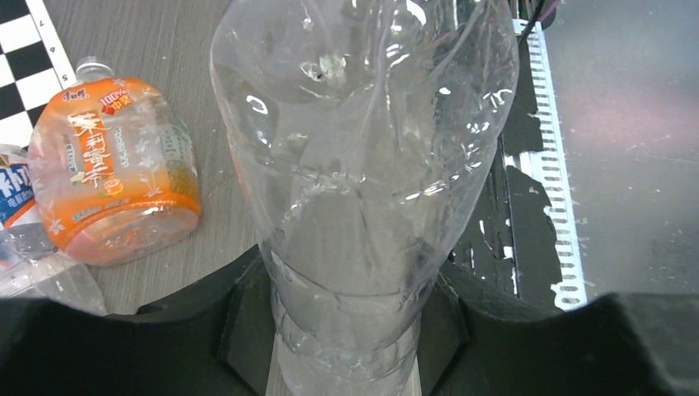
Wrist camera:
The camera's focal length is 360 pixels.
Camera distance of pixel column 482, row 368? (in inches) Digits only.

2.6

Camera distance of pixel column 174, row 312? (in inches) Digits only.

2.7

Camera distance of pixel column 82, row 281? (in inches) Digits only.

11.5

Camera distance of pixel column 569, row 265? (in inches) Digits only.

13.4

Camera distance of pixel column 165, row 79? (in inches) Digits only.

14.5

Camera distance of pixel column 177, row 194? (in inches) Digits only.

10.8

